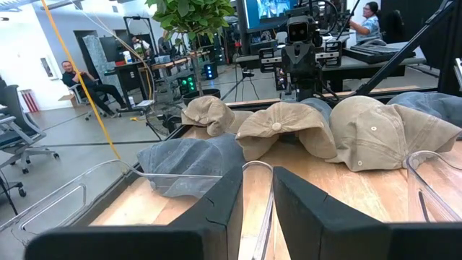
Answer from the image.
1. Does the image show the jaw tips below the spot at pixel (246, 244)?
Nope.
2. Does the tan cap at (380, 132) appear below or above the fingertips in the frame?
Above.
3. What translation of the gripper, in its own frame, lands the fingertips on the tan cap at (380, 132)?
238mm right / 78mm down / 272mm forward.
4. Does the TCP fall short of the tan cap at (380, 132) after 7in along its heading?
yep
